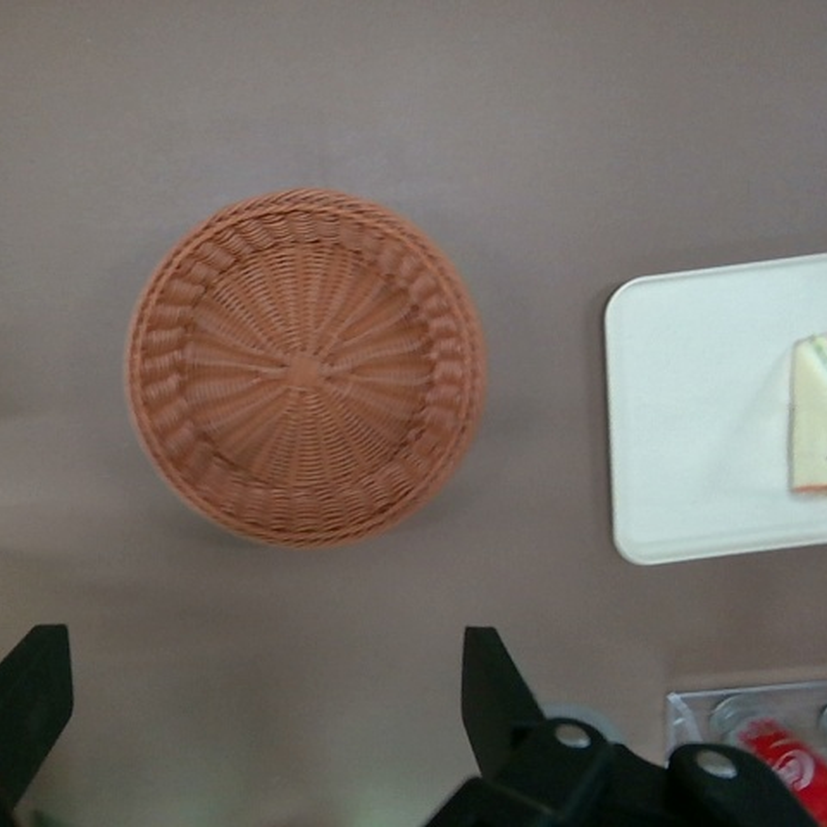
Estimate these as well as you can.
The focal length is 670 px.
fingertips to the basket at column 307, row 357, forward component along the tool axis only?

430 mm

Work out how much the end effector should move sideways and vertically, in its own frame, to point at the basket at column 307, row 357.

2 mm right; 38 mm up

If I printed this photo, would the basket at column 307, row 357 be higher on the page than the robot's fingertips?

Yep

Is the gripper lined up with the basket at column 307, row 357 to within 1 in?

Nope

